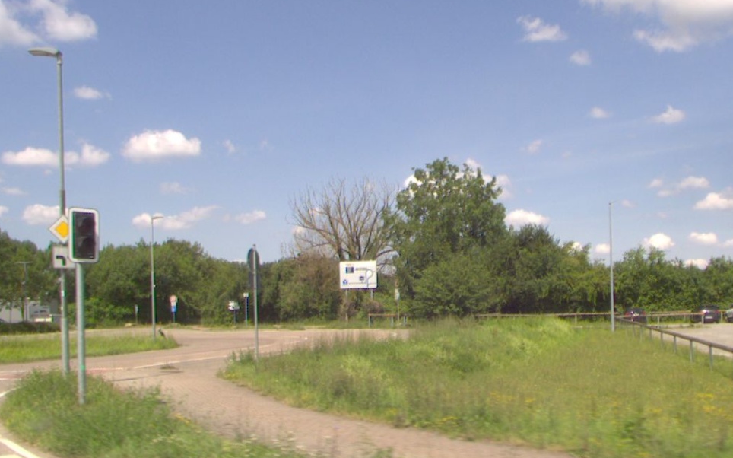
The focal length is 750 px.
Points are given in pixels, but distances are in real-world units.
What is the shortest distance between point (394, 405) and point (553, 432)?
3.29 m

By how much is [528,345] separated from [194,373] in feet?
51.7

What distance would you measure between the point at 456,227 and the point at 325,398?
5531 centimetres

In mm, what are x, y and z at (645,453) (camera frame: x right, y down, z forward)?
(3067, 2353, 7790)

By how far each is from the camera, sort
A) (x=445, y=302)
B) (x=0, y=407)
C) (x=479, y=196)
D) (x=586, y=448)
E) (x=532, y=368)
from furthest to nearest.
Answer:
(x=479, y=196), (x=445, y=302), (x=532, y=368), (x=0, y=407), (x=586, y=448)

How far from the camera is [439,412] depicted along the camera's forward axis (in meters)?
10.3

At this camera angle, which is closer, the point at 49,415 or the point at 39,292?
the point at 49,415

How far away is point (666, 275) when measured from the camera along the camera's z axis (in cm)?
6201

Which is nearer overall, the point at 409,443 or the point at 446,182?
the point at 409,443

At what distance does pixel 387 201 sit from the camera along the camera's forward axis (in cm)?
7820

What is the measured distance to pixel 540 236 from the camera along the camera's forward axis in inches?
2645

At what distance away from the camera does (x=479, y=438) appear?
927 cm

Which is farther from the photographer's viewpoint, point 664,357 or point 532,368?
point 664,357

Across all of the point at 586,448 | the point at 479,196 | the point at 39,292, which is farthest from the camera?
the point at 39,292

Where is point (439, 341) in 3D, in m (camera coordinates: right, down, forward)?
(2.55, 3.73, 25.26)

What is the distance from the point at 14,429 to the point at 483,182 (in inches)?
2523

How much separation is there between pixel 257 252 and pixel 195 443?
1201 cm

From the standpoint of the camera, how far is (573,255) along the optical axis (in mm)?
69636

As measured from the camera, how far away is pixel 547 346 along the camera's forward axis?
32243 millimetres

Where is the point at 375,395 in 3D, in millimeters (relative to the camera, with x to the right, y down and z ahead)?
(156, 2560, 11742)

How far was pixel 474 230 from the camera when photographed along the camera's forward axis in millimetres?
72481

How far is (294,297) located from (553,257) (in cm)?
2816

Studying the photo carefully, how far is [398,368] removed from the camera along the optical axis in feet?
69.6
